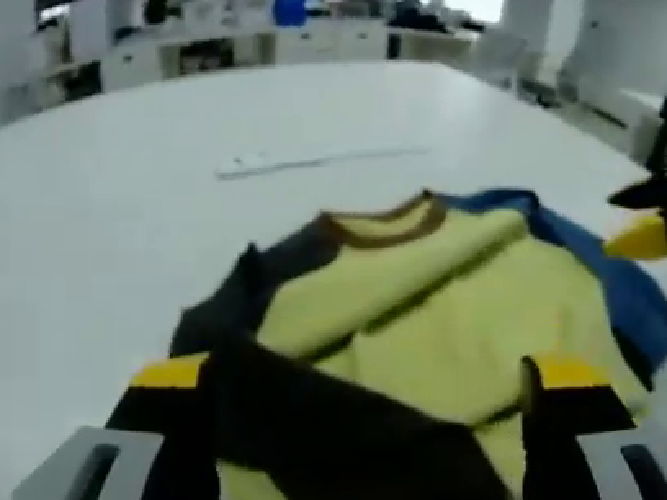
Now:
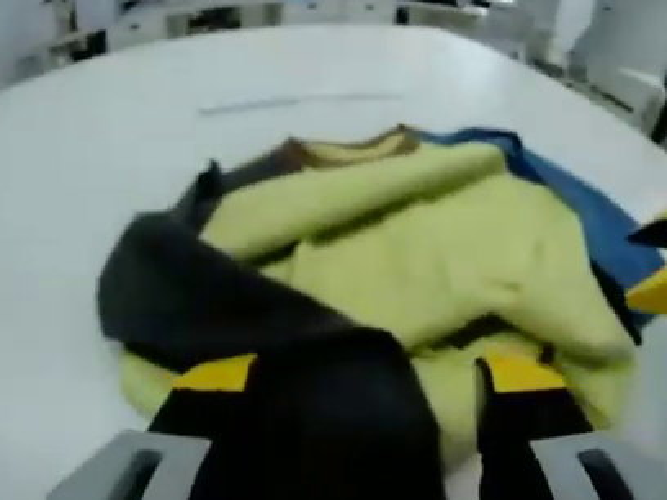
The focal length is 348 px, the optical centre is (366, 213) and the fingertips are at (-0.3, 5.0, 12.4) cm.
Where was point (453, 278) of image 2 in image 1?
[497, 355]
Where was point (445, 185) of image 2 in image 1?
[477, 258]
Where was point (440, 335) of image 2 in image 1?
[495, 412]
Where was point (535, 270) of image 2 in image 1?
[565, 339]
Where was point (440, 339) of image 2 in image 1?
[495, 414]
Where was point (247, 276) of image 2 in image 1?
[327, 385]
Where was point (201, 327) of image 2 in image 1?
[290, 436]
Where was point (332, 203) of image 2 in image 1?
[381, 291]
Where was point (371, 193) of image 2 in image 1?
[415, 276]
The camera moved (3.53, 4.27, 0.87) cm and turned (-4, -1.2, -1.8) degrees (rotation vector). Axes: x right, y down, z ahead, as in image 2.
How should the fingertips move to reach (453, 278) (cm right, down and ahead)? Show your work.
In image 1: (497, 355)
Lens distortion: too large to triangulate
Depth by eye ~ 19.3 cm
Right of the camera ~ 5.0 cm
Down from the camera ~ 3.7 cm
From the fingertips = (right, down, depth) - fingertips = (5.0, 3.7, 19.3) - (-0.3, 5.0, 12.4) = (5.3, -1.3, 6.9) cm
Between the fingers? no
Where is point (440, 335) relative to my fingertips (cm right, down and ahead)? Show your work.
In image 1: (495, 412)
Lens distortion: too large to triangulate
Depth by eye ~ 15.5 cm
Right of the camera ~ 3.5 cm
Down from the camera ~ 5.8 cm
From the fingertips = (right, down, depth) - fingertips = (3.5, 5.8, 15.5) - (-0.3, 5.0, 12.4) = (3.8, 0.8, 3.1) cm
Between the fingers? no
